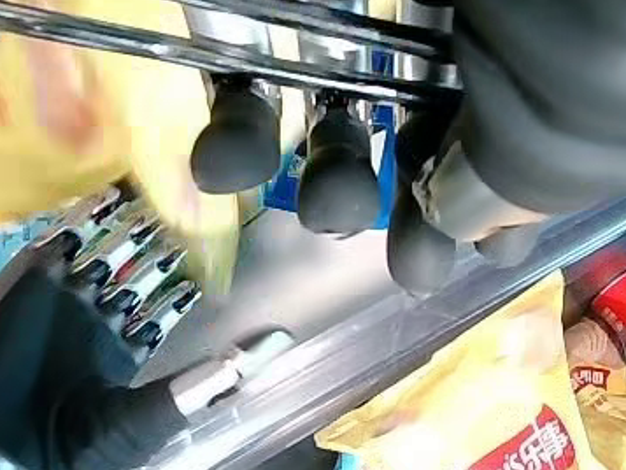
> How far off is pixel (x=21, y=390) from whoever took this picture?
225mm.
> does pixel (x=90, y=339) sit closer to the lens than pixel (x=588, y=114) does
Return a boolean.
False
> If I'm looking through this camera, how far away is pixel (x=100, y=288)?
263mm.
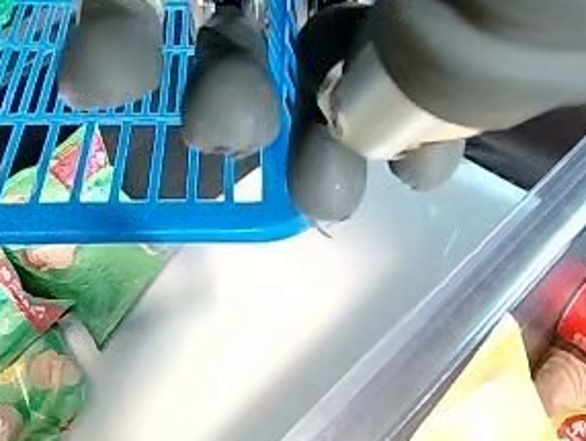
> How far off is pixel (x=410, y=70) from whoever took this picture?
85mm.
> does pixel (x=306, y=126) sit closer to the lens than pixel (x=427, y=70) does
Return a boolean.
False
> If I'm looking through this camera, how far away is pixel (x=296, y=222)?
243mm.
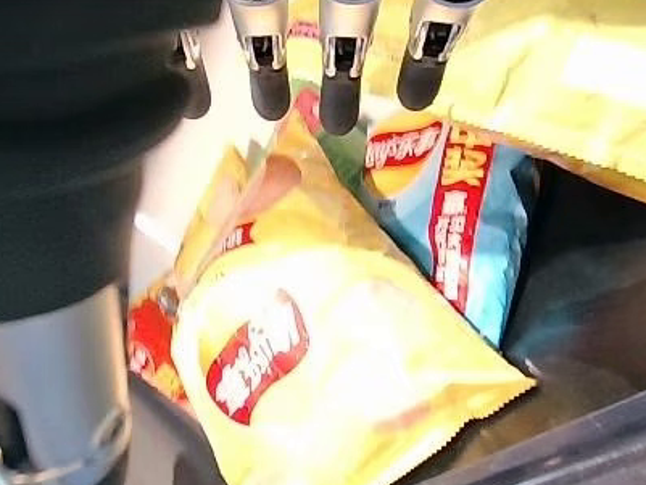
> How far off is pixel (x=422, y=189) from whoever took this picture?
301mm.
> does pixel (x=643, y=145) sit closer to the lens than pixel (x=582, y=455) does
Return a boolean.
False
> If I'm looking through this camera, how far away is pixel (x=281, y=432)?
238mm.
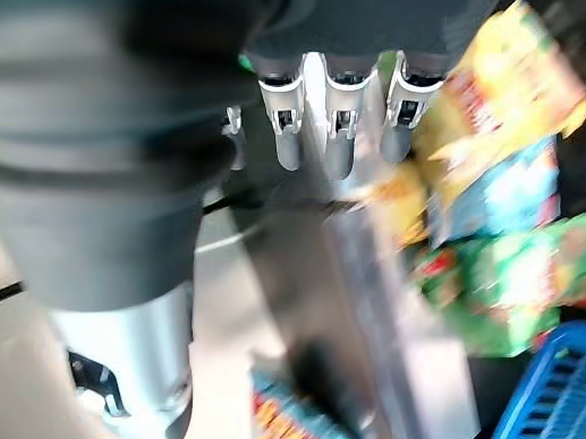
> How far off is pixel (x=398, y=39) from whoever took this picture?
90mm.
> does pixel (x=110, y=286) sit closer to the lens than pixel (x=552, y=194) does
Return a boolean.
True
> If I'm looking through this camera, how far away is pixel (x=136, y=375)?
83mm.
